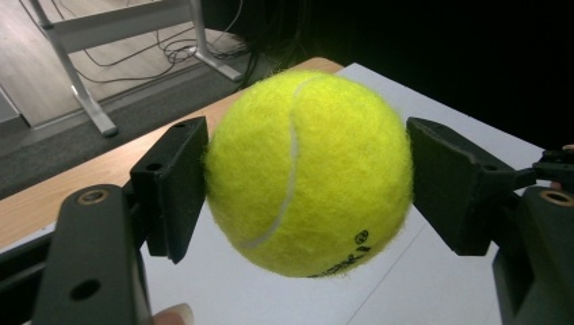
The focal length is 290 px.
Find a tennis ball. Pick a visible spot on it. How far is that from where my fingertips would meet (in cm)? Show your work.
Where the fingertips would meet: at (299, 149), depth ≈ 10.8 cm
Tennis ball: at (307, 157), depth ≈ 8.0 cm
Forward = object depth - fingertip depth = 8.0 - 10.8 = -2.8 cm
Right of the fingertips ≈ 0.1 cm
Down from the fingertips ≈ 0.3 cm
Straight-line distance = sqrt(forward^2 + right^2 + down^2) = sqrt((-2.8)^2 + 0.1^2 + 0.3^2) = 2.8 cm
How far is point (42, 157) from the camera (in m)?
1.32
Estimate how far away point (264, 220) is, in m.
0.09
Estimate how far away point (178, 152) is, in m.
0.08
